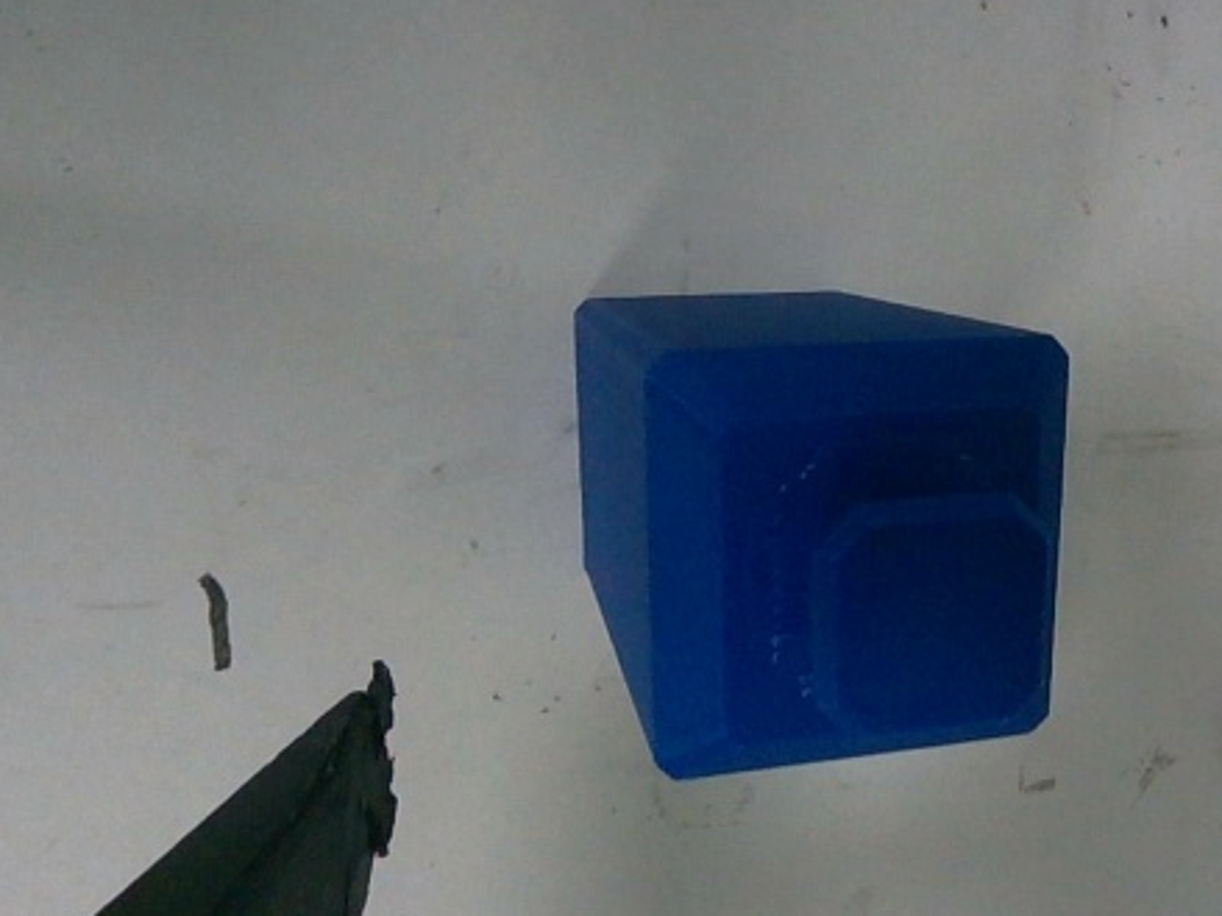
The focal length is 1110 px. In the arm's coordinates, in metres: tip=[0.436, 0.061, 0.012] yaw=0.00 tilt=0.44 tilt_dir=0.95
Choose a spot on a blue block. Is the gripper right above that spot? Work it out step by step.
Blue block: pixel (822, 471)
Where the gripper would land: (762, 661)
Gap right in the image ≈ 0.006 m
Gap up in the image ≈ 0.019 m
Image right, in the arm's axes = (cos(yaw), sin(yaw)) = (cos(0.00), sin(0.00)) = (1.000, 0.000)
Image up, in the arm's axes = (-sin(yaw), cos(yaw)) = (0.000, 1.000)
Move = gap right * image right + gap up * image up = 0.006 * (1.000, 0.000) + 0.019 * (0.000, 1.000) = (0.006, 0.019) m
Target = tip + move = (0.436, 0.061) + (0.006, 0.019) = (0.442, 0.080) m
Length of the move = sqrt(0.006^2 + 0.019^2) = 0.01992 m
Lined up (within 0.02 m)? 0.01992 < 0.02, so yes
